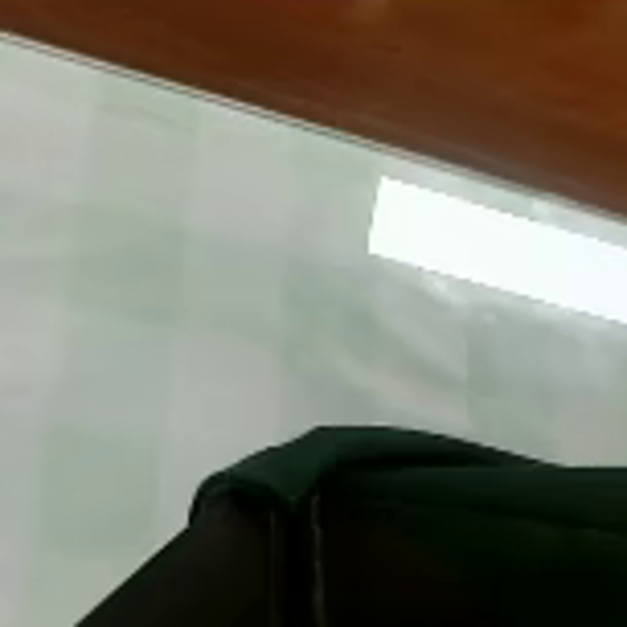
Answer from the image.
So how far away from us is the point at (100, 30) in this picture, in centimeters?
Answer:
Around 38.4 cm.
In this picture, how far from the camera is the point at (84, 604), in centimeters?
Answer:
It's roughly 30.0 cm from the lens.
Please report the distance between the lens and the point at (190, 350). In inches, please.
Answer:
About 13.7 in.
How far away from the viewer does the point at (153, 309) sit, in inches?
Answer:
13.7 in from the camera.
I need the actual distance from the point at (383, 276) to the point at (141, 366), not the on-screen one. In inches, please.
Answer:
Estimated: 4.3 in.
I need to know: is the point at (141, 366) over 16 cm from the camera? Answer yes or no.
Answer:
yes
